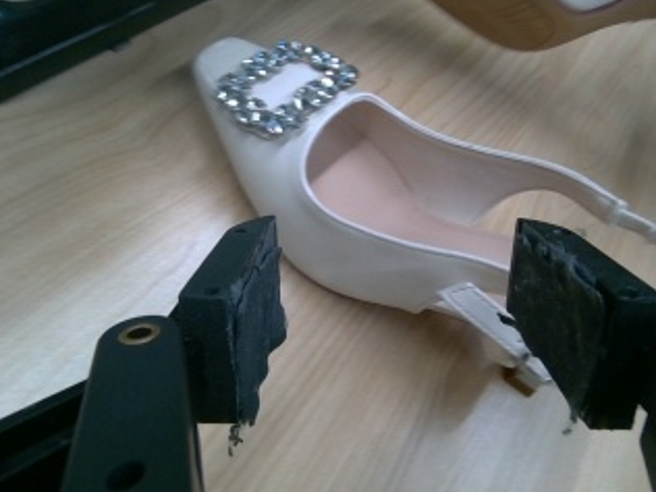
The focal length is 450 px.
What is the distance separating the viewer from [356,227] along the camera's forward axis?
16.3cm

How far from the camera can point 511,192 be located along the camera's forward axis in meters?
0.18

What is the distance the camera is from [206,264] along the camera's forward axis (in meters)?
0.08

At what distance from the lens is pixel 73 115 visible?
196 mm

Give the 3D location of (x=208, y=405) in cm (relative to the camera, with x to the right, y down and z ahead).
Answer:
(-2.0, 2.7, 7.7)

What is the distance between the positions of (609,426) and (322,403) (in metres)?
0.12

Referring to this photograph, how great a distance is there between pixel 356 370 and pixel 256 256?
0.11m

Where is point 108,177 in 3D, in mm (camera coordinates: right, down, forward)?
(-90, -28, 189)

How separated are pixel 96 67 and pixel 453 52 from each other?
21.6cm

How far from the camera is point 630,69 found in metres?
0.37

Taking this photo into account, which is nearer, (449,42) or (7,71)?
(7,71)

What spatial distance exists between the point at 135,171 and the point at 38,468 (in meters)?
0.15

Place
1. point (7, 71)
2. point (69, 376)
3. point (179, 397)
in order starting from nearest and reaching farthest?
point (179, 397), point (69, 376), point (7, 71)

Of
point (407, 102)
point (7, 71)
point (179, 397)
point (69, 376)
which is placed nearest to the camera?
point (179, 397)

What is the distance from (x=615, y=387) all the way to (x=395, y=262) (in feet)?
0.30

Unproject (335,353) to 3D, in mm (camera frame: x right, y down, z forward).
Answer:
(3, 45, 186)

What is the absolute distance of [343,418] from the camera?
176mm

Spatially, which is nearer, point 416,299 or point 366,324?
point 416,299

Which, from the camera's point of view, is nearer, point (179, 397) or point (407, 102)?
point (179, 397)

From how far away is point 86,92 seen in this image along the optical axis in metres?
0.20

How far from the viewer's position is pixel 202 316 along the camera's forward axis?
7.3cm

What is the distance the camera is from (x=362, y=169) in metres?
0.23

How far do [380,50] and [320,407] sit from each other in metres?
0.21
